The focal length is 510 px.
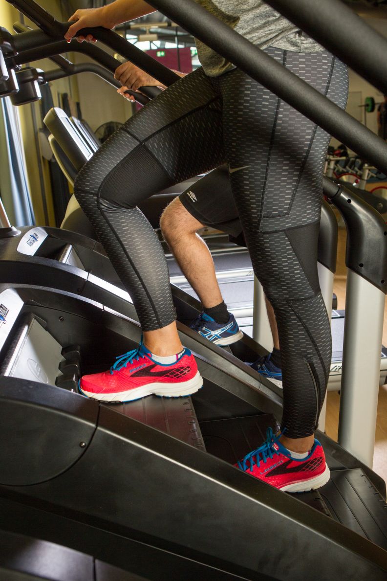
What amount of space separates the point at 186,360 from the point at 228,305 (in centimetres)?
200

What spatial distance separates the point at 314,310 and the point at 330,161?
7450 millimetres

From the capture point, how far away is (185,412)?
1136mm

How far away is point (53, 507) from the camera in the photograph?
2.33ft

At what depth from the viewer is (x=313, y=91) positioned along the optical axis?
21.0 inches

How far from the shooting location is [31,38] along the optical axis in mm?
1274

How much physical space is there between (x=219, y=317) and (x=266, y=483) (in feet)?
3.37

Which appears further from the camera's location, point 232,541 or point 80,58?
point 80,58

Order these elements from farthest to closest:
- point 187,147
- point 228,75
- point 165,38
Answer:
1. point 165,38
2. point 187,147
3. point 228,75

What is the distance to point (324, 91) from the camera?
2.67ft

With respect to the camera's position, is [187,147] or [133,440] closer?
[133,440]

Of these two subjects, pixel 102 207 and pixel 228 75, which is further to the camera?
pixel 102 207

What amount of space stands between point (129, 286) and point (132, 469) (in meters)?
0.44

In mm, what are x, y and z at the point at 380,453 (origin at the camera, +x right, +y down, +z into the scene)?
(576, 502, 1566)

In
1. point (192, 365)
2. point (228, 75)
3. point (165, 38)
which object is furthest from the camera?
point (165, 38)

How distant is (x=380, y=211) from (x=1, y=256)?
52.1 inches

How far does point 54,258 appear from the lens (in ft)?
6.60

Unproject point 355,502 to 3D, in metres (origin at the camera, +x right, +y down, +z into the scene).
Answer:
(0.37, 0.48, 1.15)

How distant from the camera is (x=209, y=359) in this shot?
1366mm

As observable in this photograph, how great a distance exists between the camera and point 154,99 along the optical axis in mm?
1019

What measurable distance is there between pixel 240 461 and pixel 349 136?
781 mm

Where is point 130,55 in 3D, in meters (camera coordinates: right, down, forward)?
(-0.15, -0.57, 1.23)

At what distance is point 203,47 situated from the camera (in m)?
0.86
